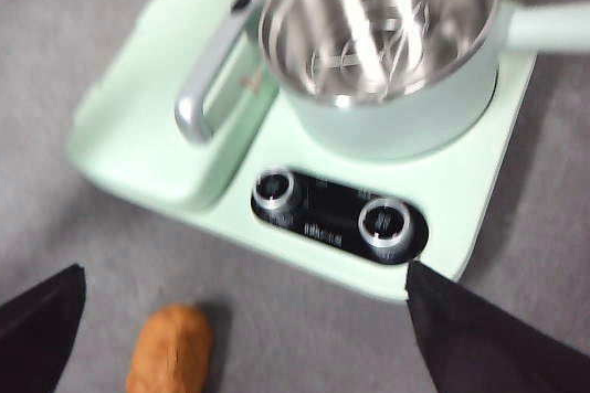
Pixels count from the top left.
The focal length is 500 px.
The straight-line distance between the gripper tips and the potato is 0.278 m.
